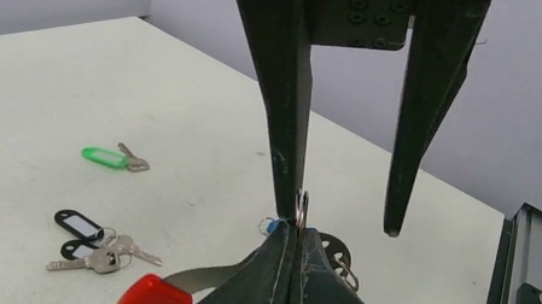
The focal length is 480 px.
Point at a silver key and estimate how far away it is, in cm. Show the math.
Location: (105, 261)
Edge pixels: (57, 260), (118, 260)
Size in the image = 118 - 57 = 61 px
True size ≈ 4.7 cm
Distance = focal length · true size / size in the image = 480 · 4.7 / 61 = 37.0 cm
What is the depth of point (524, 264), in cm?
60.4
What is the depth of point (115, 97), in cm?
59.9
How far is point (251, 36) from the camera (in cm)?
14.0
